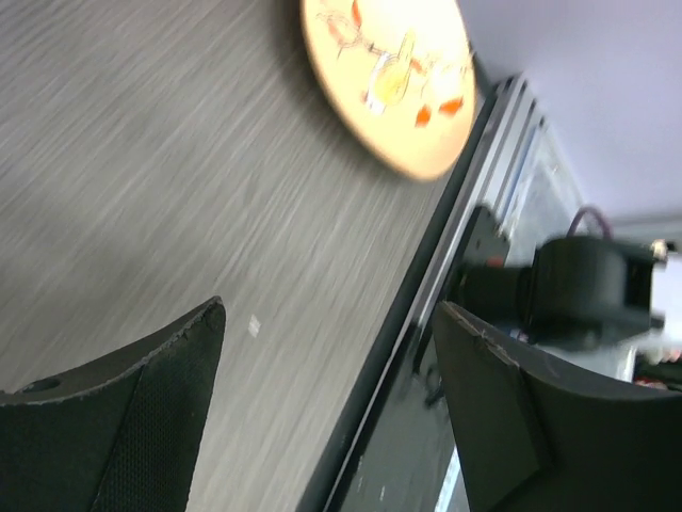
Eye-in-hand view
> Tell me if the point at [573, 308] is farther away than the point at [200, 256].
yes
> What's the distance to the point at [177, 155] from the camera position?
Relative to the camera, the point at [177, 155] sits at a depth of 232 millimetres.
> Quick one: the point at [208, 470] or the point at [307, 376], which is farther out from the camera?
Depth comparison of the point at [307, 376] and the point at [208, 470]: the farther is the point at [307, 376].
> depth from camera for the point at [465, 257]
The point at [465, 257] lies at roughly 401 millimetres from the camera.
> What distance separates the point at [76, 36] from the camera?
Looking through the camera, the point at [76, 36] is about 202 millimetres away.
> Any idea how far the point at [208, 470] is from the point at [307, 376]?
Between the point at [208, 470] and the point at [307, 376], the distance is 82 millimetres.
